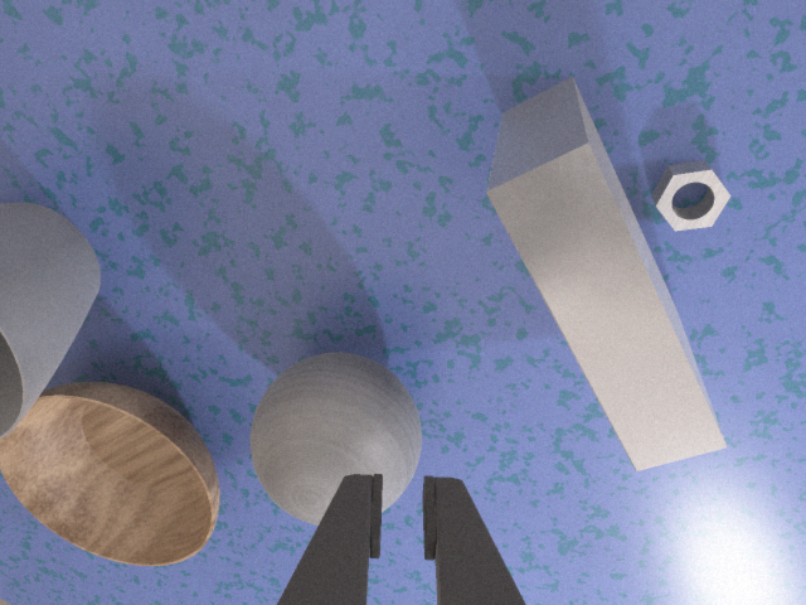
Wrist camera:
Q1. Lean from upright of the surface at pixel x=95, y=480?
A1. approx. 47°

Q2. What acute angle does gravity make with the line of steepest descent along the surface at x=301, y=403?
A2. approx. 26°

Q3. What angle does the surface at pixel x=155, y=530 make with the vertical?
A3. approx. 34°

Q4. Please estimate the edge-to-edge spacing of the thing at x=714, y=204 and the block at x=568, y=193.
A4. approx. 7 mm

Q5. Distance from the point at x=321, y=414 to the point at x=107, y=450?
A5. approx. 167 mm

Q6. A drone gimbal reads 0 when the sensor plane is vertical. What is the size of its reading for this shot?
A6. approx. 58°

